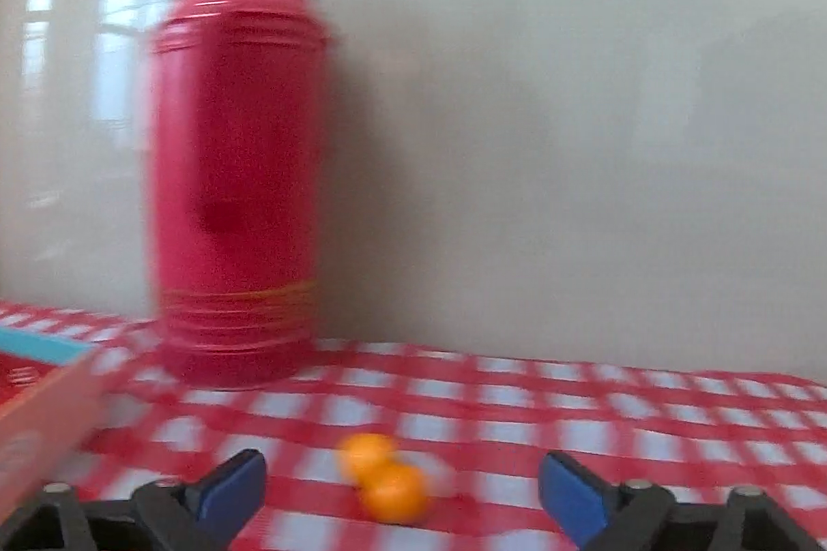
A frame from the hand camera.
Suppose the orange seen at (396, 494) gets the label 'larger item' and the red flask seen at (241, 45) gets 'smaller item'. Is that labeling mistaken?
yes
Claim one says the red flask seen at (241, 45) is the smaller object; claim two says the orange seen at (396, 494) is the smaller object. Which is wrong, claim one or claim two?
claim one
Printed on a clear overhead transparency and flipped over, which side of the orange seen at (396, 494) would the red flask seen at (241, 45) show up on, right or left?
right
